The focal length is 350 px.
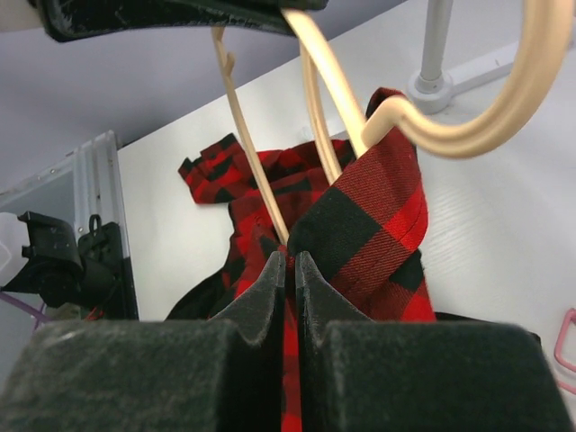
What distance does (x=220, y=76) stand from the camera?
24.66 inches

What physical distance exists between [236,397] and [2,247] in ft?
1.343

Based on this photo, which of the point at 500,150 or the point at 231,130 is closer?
the point at 500,150

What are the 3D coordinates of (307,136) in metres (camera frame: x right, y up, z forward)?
(0.019, 0.120, 0.503)

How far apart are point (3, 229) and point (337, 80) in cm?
37.5

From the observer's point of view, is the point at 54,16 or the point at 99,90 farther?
the point at 99,90

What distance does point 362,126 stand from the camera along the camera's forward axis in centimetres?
14.8

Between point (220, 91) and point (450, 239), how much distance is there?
1.574 feet

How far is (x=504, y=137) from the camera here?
0.088 metres

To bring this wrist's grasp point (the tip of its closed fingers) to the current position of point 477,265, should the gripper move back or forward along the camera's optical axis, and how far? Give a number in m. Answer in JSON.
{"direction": "forward", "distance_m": 0.229}

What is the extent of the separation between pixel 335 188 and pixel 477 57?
47.3 centimetres

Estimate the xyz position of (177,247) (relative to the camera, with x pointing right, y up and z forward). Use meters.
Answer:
(-0.165, -0.037, 0.502)

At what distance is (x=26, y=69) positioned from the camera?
1.653 feet

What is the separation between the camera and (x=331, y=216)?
0.140 metres

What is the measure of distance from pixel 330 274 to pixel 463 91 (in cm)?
43.7

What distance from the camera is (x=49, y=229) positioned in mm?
400

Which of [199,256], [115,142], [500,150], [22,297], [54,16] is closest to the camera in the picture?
[54,16]

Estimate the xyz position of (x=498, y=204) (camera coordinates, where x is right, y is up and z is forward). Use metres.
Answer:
(0.232, 0.018, 0.398)

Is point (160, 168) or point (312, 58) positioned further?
point (160, 168)

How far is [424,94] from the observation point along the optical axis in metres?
0.460

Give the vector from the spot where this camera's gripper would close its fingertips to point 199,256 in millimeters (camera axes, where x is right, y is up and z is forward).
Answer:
(-128, -32, 334)

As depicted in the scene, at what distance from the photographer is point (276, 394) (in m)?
0.065

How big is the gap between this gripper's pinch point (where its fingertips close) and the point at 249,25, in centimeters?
11.8

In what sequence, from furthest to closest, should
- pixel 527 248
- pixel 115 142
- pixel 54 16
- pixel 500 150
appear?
1. pixel 115 142
2. pixel 500 150
3. pixel 527 248
4. pixel 54 16

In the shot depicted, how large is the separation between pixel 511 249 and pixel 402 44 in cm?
34.5

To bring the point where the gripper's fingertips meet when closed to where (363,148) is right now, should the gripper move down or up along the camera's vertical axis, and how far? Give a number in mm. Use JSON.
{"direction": "up", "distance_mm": 45}

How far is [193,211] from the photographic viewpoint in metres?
0.518
